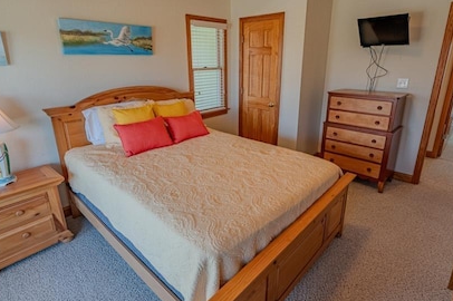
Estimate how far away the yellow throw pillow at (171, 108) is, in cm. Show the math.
Edges: (153, 111), (187, 107)
True size ≈ 36.5 cm
Size in pixels = sqrt((187 - 153)^2 + (111 - 107)^2) = 34 px
Focal length ≈ 260 px
Distance = focal length * true size / size in pixels = 260 * 36.5 / 34 = 279.1 cm
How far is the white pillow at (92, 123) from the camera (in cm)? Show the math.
Edges: (90, 107), (96, 145)
True size ≈ 36.1 cm
Size in pixels = sqrt((96 - 90)^2 + (145 - 107)^2) = 38 px
Distance = focal length * true size / size in pixels = 260 * 36.1 / 38 = 247.0 cm
